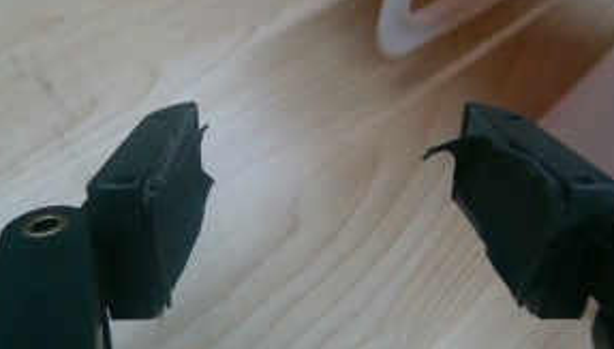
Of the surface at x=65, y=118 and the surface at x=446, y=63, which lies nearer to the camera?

the surface at x=65, y=118

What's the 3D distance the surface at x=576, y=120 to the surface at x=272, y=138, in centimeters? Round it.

approx. 13 centimeters

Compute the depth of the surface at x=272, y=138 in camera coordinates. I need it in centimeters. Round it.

approx. 23 centimeters

